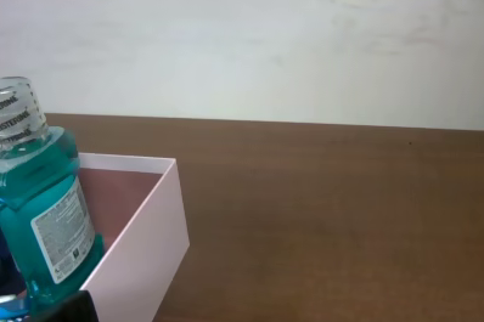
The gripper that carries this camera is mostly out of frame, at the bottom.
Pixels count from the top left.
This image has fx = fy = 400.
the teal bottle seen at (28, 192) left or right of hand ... left
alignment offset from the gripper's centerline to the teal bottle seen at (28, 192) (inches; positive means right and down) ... [-6.3, 1.7]
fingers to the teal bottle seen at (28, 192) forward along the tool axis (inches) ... 5.5
